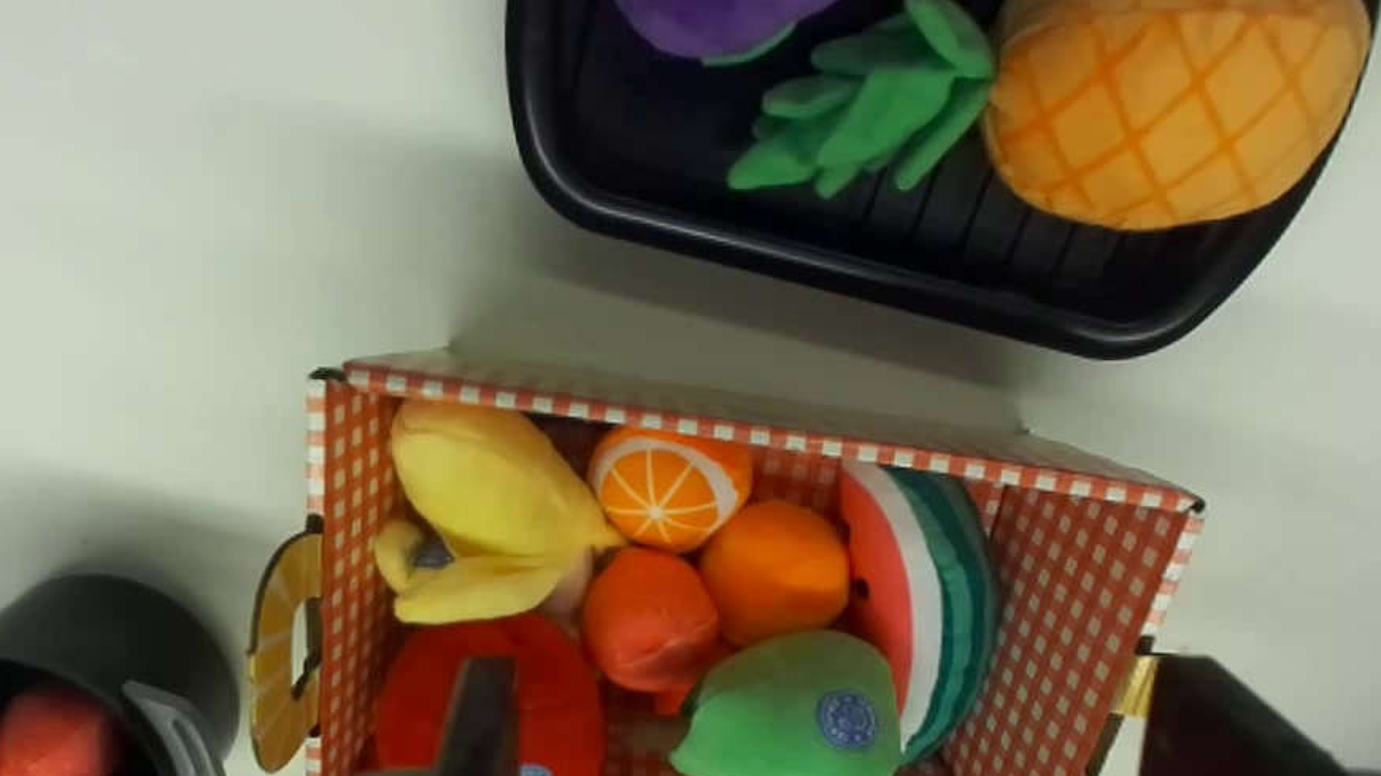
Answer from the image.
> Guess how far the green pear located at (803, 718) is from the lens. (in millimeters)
Close to 380 millimeters.
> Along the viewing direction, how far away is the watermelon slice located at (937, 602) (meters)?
Looks like 0.401 meters.
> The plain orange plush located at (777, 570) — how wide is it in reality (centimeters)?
Close to 5.1 centimeters.
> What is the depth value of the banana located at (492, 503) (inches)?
The camera is 14.9 inches from the banana located at (492, 503).
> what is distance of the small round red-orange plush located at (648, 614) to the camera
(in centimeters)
The depth is 40.1 centimeters.
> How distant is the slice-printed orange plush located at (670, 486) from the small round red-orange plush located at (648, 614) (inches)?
About 1.8 inches, straight-line.
